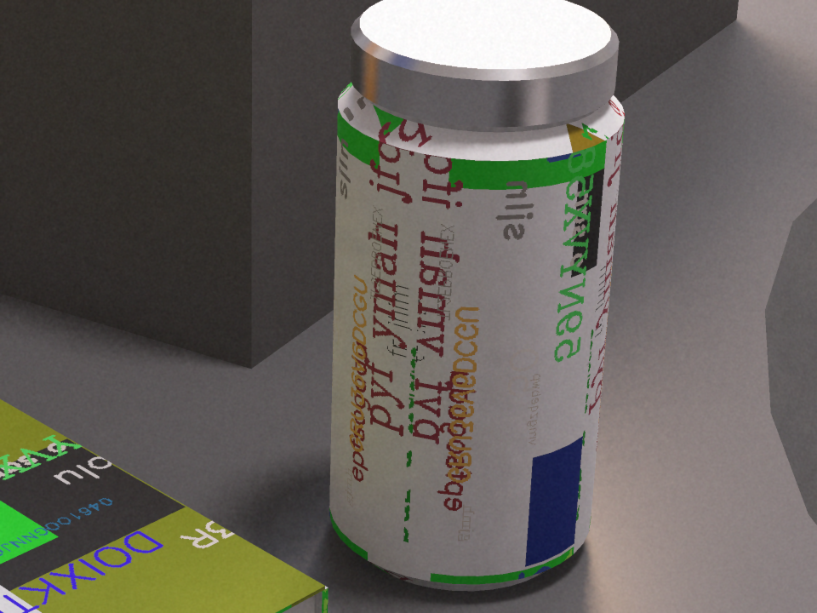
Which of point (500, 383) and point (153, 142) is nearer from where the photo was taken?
point (500, 383)

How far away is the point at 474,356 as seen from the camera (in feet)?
1.63

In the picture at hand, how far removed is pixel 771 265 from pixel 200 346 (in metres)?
0.20

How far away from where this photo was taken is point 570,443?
0.52m

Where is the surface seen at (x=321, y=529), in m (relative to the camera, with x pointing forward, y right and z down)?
(0.556, -0.023, 0.058)

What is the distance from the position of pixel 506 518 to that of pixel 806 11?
1.675 feet

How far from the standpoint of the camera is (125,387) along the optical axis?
0.62 meters

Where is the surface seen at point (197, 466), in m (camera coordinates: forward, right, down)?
(0.583, -0.058, 0.044)

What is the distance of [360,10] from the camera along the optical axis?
0.64 metres

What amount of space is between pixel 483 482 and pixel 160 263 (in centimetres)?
16.6

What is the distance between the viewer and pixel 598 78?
1.584ft

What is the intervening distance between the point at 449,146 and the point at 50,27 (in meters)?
0.19

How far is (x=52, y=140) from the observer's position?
640 mm

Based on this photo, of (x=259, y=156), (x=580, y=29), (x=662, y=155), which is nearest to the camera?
(x=580, y=29)

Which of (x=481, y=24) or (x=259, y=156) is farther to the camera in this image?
(x=259, y=156)

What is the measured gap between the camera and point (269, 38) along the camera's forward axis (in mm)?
598

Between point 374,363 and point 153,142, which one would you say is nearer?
point 374,363

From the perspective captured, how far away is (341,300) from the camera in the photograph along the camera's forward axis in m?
0.51

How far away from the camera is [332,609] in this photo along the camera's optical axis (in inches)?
20.59

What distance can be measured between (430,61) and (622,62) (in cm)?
38.0

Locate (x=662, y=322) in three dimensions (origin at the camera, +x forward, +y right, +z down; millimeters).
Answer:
(673, 81, 5)

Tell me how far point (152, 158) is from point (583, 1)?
230mm

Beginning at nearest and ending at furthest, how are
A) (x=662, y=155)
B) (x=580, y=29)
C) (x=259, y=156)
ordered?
(x=580, y=29) < (x=259, y=156) < (x=662, y=155)
